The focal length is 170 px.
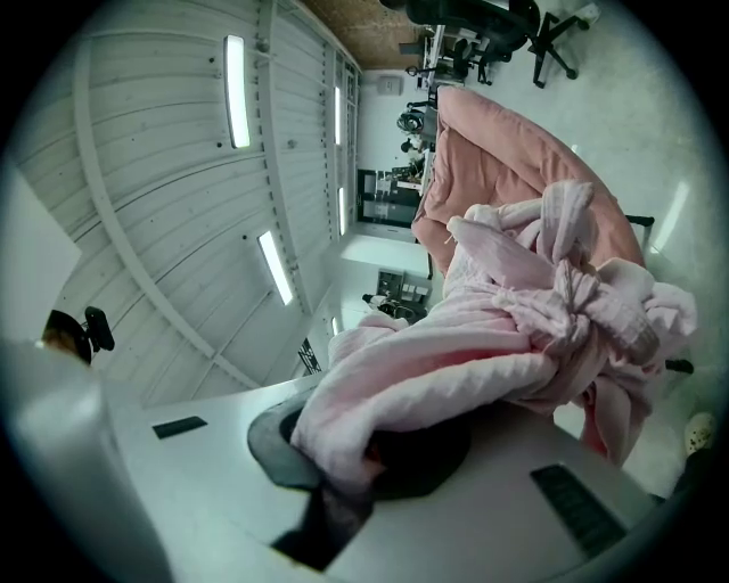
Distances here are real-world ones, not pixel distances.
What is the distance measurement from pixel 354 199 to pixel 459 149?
5.04m

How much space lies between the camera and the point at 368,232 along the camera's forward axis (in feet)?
16.90

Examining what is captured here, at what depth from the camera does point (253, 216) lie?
207.2cm

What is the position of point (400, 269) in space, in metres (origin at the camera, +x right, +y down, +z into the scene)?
(0.847, -0.461, 4.042)

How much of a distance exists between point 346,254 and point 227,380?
12.172 feet

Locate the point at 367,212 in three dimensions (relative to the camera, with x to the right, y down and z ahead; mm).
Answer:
(77, -2309, 4961)

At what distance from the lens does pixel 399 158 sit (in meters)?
3.96

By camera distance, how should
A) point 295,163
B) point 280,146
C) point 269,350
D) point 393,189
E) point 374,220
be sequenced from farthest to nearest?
point 374,220, point 393,189, point 269,350, point 295,163, point 280,146

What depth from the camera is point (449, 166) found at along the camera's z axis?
1.476 ft

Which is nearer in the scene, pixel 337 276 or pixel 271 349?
pixel 271 349

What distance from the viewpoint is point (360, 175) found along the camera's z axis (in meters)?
4.40

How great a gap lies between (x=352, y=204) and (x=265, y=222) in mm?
3166

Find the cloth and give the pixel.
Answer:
(512, 342)

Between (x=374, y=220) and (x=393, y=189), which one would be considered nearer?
(x=393, y=189)

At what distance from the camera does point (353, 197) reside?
15.696 ft

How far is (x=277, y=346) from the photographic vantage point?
3.22 meters

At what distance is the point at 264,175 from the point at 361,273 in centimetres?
304.5

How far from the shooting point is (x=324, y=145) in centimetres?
320.4
